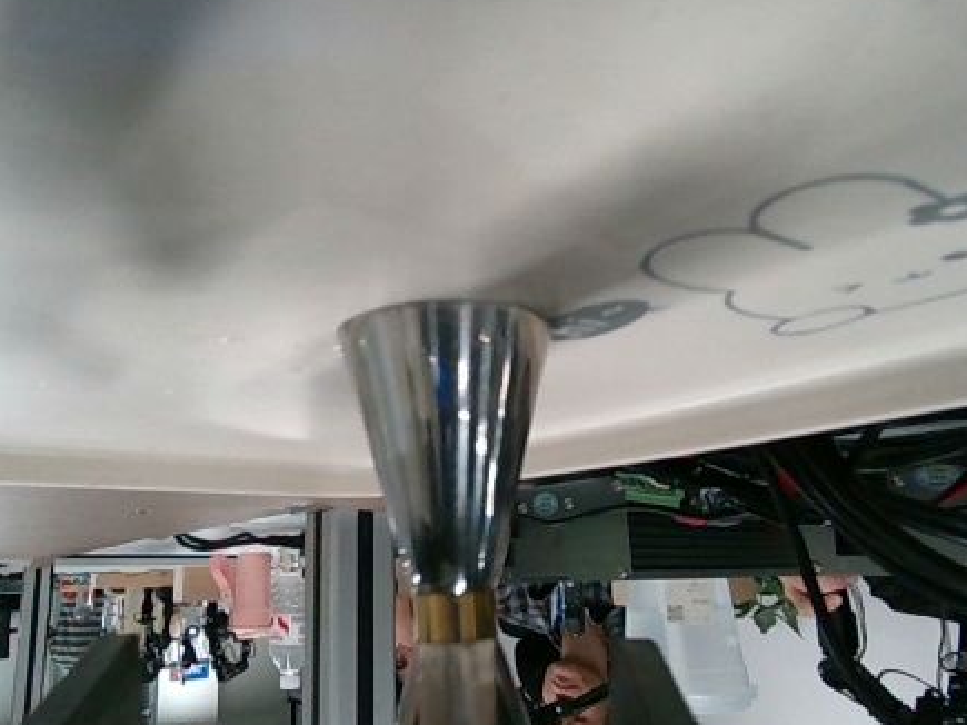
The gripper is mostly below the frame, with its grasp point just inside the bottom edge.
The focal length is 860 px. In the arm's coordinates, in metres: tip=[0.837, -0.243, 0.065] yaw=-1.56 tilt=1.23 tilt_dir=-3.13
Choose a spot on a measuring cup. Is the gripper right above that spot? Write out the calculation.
Measuring cup: at (447, 561)
Where the gripper would land: (368, 358)
Offset right in the image ~ 0.015 m
Offset up in the image ~ 0.022 m (measured in the arm's xy plane; from this camera angle, the point appears below the landing spot)
Image right, in the arm's axes = (cos(yaw), sin(yaw)) = (cos(-1.56), sin(-1.56)) = (0.011, -1.000)
Image up, in the arm's axes = (-sin(yaw), cos(yaw)) = (1.000, 0.011)
Move = offset right * image right + offset up * image up = 0.015 * (0.011, -1.000) + 0.022 * (1.000, 0.011) = (0.022, -0.015) m
New position = tip + move = (0.837, -0.243) + (0.022, -0.015) = (0.859, -0.258) m
Length of the move = sqrt(0.022**2 + (-0.015)**2) = 0.027 m
Lined up (within 0.02 m)? 0.027 >= 0.02, so no
